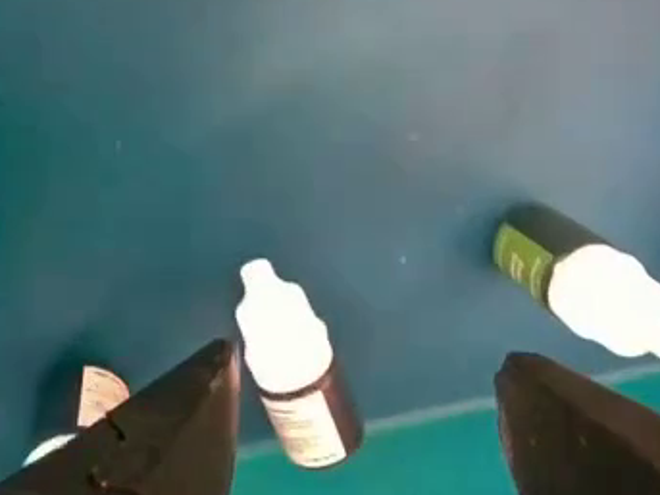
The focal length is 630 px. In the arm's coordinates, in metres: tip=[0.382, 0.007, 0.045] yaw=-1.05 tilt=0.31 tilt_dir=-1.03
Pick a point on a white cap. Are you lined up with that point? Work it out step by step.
White cap: pixel (291, 372)
Where the gripper would land: (317, 298)
Offset right in the picture: about -0.011 m
Offset up in the picture: about -0.007 m
Picture right, in the arm's axes = (cos(yaw), sin(yaw)) = (cos(-1.05), sin(-1.05)) = (0.498, -0.867)
Picture up, in the arm's axes = (-sin(yaw), cos(yaw)) = (0.867, 0.498)
Move = offset right * picture right + offset up * picture up = -0.011 * (0.498, -0.867) + (-0.007) * (0.867, 0.498) = (-0.012, 0.006) m
Target = tip + move = (0.382, 0.007) + (-0.012, 0.006) = (0.370, 0.013) m
Length of the move = sqrt((-0.012)^2 + 0.006^2) = 0.013 m
Lined up (within 0.02 m)? 0.013 < 0.02, so yes
